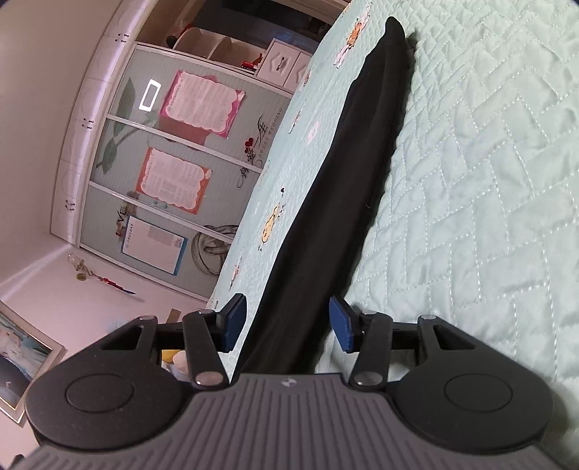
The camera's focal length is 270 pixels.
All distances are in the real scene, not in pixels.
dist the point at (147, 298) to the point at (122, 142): 4.7 feet
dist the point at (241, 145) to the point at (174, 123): 2.0 feet
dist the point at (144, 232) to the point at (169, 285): 1.9 feet
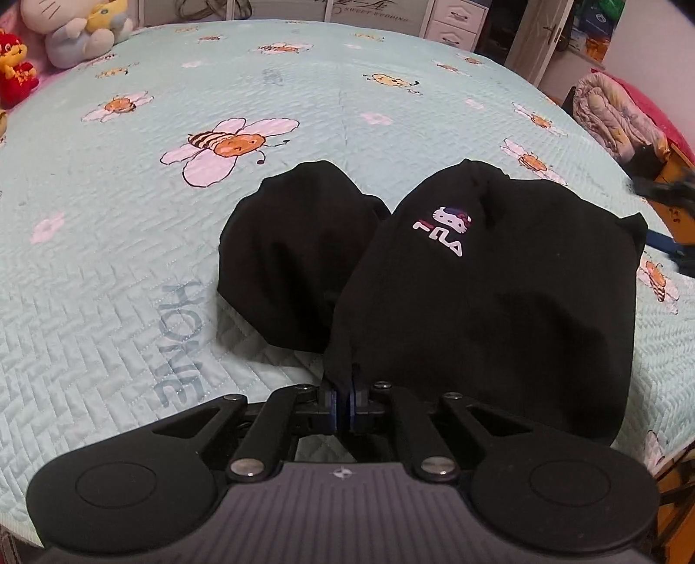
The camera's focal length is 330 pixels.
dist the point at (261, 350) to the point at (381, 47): 3.4 feet
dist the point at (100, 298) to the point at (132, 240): 0.2 feet
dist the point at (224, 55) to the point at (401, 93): 1.5 feet
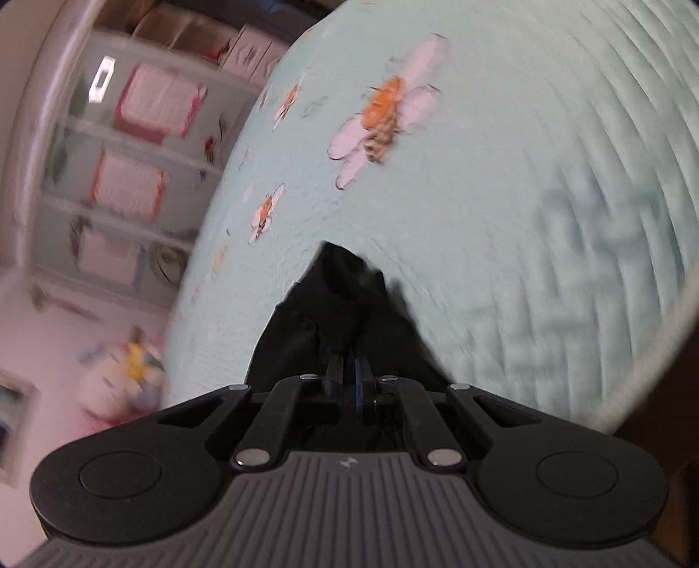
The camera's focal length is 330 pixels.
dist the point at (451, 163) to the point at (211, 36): 9.5 feet
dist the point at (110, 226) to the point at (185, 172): 2.6 feet
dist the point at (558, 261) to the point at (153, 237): 9.3 feet
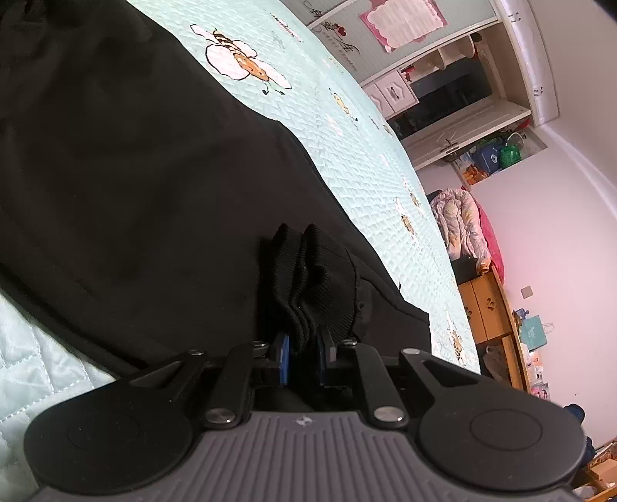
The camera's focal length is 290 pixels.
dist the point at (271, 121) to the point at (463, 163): 10.2 feet
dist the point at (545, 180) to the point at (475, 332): 5.8 feet
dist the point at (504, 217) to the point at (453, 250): 3.4 feet
